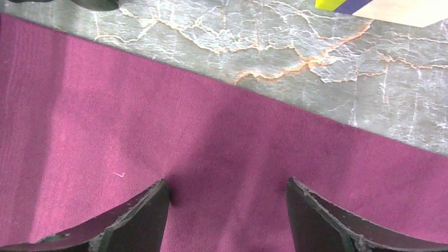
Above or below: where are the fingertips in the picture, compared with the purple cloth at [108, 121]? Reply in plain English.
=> In the picture, the fingertips are below the purple cloth at [108, 121].
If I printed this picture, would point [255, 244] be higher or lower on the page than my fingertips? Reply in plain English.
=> In the picture, point [255, 244] appears lower than the fingertips.
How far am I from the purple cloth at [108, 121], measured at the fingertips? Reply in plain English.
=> The purple cloth at [108, 121] is 2.9 inches away.
